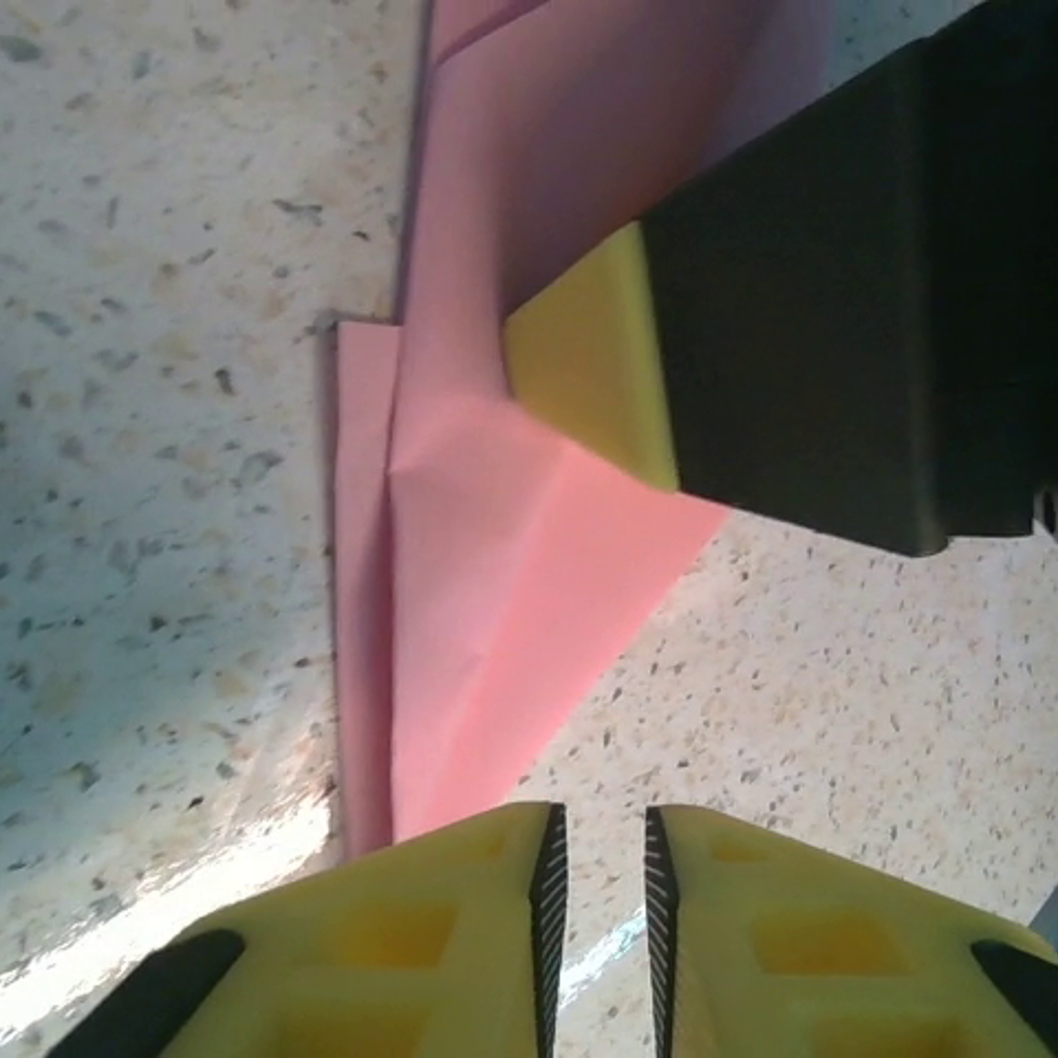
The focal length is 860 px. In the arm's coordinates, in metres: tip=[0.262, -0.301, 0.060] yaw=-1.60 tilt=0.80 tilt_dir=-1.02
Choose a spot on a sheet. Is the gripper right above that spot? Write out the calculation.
Sheet: at (519, 549)
Going straight down, the gripper lands at: (394, 734)
Gap right in the picture ≈ 0.023 m
Gap up in the picture ≈ 0.027 m
Picture right, in the arm's axes = (cos(yaw), sin(yaw)) = (cos(-1.60), sin(-1.60)) = (-0.029, -1.000)
Picture up, in the arm's axes = (-sin(yaw), cos(yaw)) = (1.000, -0.029)
Move = gap right · picture right + gap up · picture up = 0.023 · (-0.029, -1.000) + 0.027 · (1.000, -0.029) = (0.026, -0.024) m
Goal = tip + move = (0.262, -0.301) + (0.026, -0.024) = (0.288, -0.325) m
Distance to move = √(0.026² + (-0.024)²) = 0.035 m
Lined up (within 0.02 m)? 0.035 ≥ 0.02, so no
